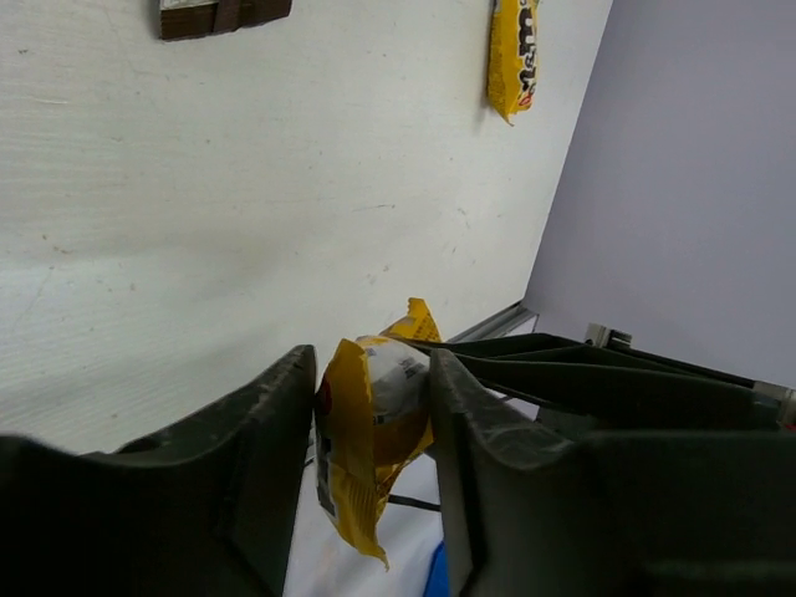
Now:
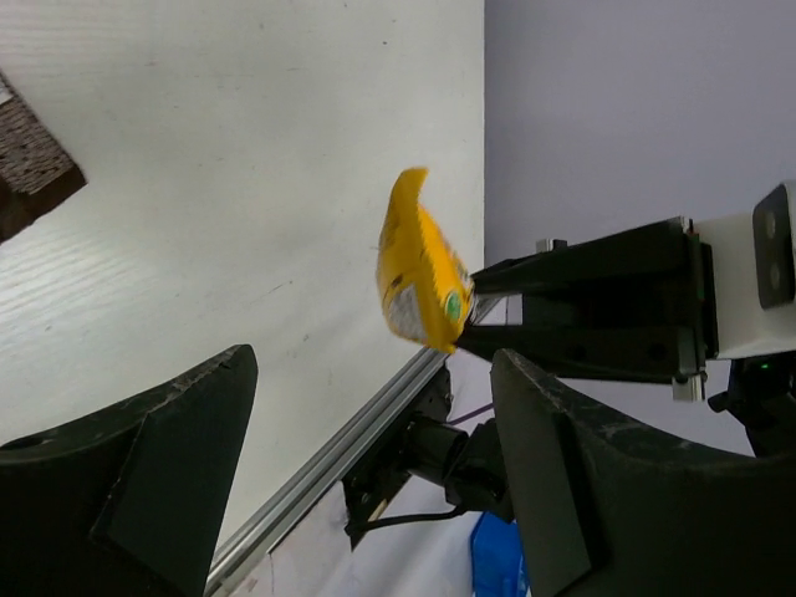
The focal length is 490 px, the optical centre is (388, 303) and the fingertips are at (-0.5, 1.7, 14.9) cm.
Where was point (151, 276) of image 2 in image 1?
[297, 136]
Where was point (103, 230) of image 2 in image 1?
[279, 69]
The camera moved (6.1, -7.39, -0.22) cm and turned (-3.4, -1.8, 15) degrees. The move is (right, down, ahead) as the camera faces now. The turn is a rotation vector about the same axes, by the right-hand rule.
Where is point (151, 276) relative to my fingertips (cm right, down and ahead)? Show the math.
Same point in image 1: (297, 136)
Lens distortion: small
Without the rotation = (297, 136) rotated by (3.4, 1.8, -15) degrees = (267, 132)
Parallax in y = 132 − 276 = -144 px
Pixels from centre = 132 − 303 = -171 px
Depth = (focal length × move down − pixels from centre × move ahead) / parallax = (490 × (-7.39) − (-171) × (-0.22)) / (-144) = (-3621.1 − 37.62) / (-144) = -3658.72 / (-144) = 25.4 cm
Right of the camera = (x − centre x) × depth / focal length = (151 − 388) × 25.4 / 490 = -12.3 cm
Down from the camera = (y − centre y) × depth / focal length = (276 − 303) × 25.4 / 490 = -1.4 cm
From the fingertips = (right, down, depth) − fingertips = (-12.3, -1.4, 25.4) − (-0.5, 1.7, 14.9) = (-11.8, -3.1, 10.5) cm
Between the fingers? no
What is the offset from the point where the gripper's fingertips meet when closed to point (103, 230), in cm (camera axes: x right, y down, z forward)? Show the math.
Same point in image 1: (279, 69)
Lens distortion: small
Without the rotation = (279, 69) rotated by (3.4, 1.8, -15) degrees = (230, 70)
Parallax in y = 70 − 230 = -160 px
Pixels from centre = 70 − 303 = -233 px
Depth = (focal length × move down − pixels from centre × move ahead) / parallax = (490 × (-7.39) − (-233) × (-0.22)) / (-160) = (-3621.1 − 51.26) / (-160) = -3672.36 / (-160) = 23.0 cm
Right of the camera ≈ -13.6 cm
Down from the camera ≈ -3.4 cm
From the fingertips = (right, down, depth) − fingertips = (-13.6, -3.4, 23.0) − (-0.5, 1.7, 14.9) = (-13.1, -5.1, 8.1) cm
Between the fingers? no
